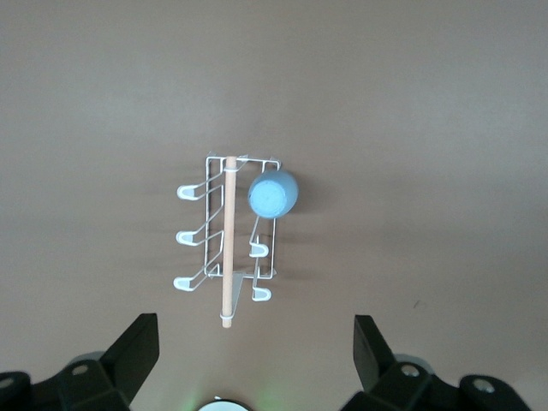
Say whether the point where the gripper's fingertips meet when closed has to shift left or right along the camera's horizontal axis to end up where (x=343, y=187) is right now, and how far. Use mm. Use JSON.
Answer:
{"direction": "right", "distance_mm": 135}

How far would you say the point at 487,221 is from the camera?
2.067ft

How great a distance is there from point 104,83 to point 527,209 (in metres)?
0.817

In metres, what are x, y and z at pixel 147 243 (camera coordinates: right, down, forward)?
(-0.252, 0.067, 0.647)

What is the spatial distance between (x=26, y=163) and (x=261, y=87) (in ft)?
1.520

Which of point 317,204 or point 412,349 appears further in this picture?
point 412,349

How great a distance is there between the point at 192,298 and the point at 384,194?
42.9cm

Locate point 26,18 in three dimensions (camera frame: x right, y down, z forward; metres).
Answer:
(-0.428, -0.327, 0.566)

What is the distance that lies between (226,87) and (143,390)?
0.655 m

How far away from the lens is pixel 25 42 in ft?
1.883

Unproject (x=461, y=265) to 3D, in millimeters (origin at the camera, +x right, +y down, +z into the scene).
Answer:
(365, 110, 649)

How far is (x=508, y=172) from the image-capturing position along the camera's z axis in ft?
2.002

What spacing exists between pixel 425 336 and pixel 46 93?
0.868m

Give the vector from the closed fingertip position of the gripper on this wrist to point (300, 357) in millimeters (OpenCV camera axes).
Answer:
(60, 250, 531)

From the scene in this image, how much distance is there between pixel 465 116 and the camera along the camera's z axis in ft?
1.939

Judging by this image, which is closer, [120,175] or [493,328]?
[120,175]

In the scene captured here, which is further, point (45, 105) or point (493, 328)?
point (493, 328)

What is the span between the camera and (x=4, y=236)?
0.646 metres

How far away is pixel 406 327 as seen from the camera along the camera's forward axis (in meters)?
0.678

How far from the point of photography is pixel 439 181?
615 millimetres

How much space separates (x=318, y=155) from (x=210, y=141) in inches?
7.88

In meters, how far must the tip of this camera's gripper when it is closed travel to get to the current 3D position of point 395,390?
0.083

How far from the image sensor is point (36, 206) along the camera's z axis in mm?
634

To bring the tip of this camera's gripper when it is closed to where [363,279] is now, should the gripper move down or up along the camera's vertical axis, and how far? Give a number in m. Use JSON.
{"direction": "down", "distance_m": 0.077}

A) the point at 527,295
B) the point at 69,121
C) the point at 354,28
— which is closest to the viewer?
the point at 354,28

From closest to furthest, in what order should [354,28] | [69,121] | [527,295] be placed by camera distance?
[354,28], [69,121], [527,295]

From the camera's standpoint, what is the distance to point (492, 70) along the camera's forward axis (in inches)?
22.62
